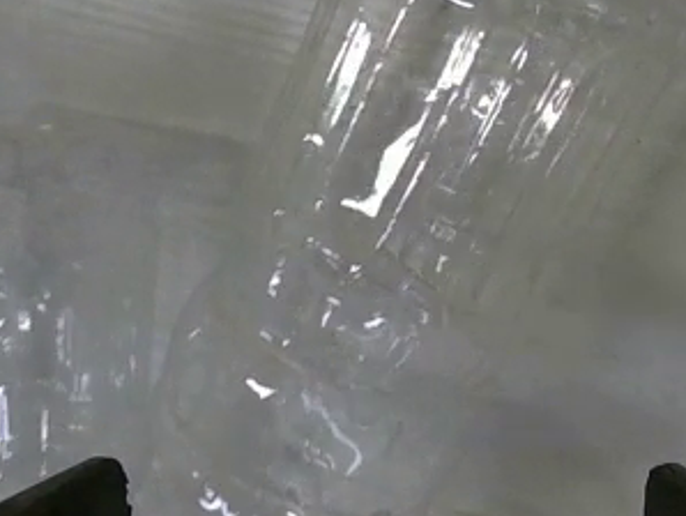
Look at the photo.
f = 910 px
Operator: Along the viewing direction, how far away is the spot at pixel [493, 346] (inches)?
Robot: About 8.0 inches
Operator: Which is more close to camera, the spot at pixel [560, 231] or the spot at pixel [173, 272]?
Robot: The spot at pixel [560, 231]
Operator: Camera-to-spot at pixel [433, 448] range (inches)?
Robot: About 8.4 inches
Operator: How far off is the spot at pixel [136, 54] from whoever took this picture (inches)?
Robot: About 8.9 inches
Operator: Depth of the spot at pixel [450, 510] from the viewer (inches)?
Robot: About 8.4 inches
